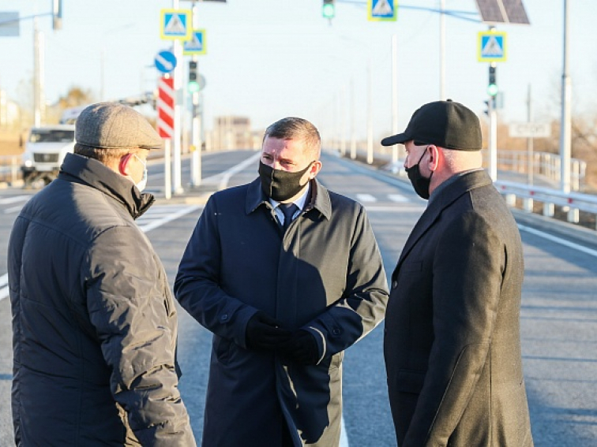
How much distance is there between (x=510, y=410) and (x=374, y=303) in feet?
3.24

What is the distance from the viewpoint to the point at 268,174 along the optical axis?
4104 mm

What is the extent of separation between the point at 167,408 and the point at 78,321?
41cm

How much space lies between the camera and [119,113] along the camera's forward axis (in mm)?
3240

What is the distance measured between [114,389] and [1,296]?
351 inches

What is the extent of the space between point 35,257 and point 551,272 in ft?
37.6

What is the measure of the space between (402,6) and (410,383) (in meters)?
27.8

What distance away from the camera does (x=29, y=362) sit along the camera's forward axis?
3.13 metres

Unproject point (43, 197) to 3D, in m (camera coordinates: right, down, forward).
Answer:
(-0.86, -0.09, 3.21)

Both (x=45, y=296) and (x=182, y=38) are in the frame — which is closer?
(x=45, y=296)

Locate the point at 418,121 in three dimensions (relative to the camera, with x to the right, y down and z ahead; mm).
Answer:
(437, -375, 3500)

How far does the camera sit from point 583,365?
797 cm

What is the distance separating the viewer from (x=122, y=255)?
9.77ft

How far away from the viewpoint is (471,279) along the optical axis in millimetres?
3166

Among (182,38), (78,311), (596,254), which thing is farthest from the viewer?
(182,38)

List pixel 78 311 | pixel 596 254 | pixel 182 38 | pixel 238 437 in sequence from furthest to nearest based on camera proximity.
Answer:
pixel 182 38
pixel 596 254
pixel 238 437
pixel 78 311

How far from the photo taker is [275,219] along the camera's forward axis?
413 cm

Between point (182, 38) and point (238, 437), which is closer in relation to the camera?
point (238, 437)

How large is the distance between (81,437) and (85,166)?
0.89 metres

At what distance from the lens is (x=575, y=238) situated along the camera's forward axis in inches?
745

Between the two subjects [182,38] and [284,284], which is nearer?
[284,284]

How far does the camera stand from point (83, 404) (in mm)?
3067

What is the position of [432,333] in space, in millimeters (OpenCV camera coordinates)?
(470, 388, 3362)
